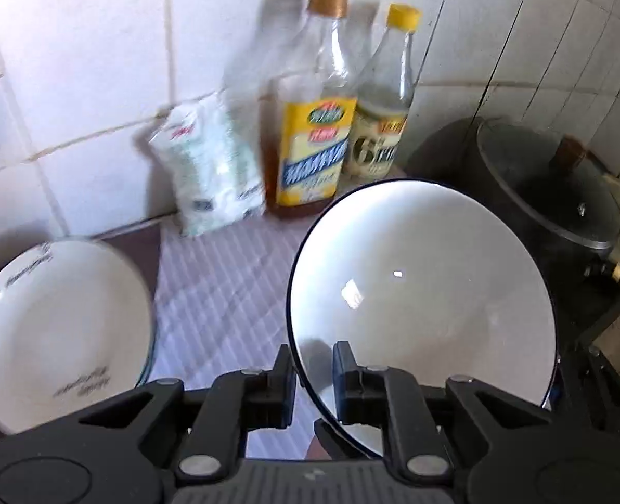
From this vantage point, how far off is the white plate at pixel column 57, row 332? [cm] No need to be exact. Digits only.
31

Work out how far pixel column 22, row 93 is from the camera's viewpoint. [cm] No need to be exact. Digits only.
25

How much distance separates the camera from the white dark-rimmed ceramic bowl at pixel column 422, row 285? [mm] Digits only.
187

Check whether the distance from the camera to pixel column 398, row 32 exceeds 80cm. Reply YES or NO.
NO

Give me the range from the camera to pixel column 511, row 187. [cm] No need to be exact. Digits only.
41

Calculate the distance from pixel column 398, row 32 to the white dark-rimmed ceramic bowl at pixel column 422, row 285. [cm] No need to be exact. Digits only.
28

